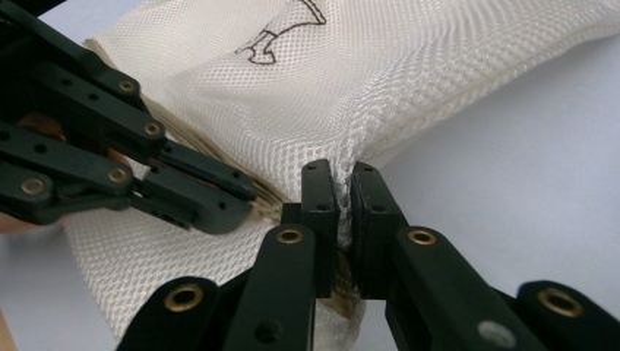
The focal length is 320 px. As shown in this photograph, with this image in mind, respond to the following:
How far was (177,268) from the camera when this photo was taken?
14.9 cm

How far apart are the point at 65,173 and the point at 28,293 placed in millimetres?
134

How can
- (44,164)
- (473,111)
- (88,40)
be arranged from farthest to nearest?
1. (88,40)
2. (473,111)
3. (44,164)

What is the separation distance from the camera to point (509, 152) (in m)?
0.169

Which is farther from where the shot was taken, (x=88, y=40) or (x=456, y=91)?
(x=88, y=40)

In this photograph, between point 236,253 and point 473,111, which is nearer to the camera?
point 236,253

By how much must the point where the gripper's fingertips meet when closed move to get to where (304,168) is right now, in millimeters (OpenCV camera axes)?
(-10, -9, -7)

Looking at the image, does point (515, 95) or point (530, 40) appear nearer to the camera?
point (530, 40)

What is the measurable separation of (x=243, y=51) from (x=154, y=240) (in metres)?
0.159

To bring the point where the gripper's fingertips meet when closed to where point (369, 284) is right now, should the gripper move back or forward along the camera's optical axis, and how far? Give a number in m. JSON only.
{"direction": "back", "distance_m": 0.032}

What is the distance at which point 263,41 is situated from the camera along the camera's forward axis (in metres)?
0.248

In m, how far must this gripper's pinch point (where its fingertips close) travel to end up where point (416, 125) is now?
0.048

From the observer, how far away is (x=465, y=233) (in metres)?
0.151

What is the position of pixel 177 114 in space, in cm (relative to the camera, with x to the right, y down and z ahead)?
(-9.5, -4.3, 22.8)

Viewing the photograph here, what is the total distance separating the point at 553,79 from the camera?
18.8 cm

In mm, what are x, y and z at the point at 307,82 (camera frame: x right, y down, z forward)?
(-1, -64, 219)

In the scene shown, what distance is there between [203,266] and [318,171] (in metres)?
0.082

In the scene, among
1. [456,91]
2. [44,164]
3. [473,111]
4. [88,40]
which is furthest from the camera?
[88,40]

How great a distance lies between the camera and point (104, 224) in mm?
175

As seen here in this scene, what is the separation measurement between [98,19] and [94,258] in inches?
11.58

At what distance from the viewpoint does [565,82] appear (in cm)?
18.5

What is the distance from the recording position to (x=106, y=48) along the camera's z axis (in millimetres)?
300

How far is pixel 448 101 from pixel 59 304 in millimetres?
229

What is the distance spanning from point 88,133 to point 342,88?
0.470ft

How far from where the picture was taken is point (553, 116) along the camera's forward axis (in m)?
0.175

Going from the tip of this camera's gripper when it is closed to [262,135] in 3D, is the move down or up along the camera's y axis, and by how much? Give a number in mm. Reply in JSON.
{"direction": "up", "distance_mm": 27}

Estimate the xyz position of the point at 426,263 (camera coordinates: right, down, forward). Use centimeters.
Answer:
(2.3, 1.7, 6.1)
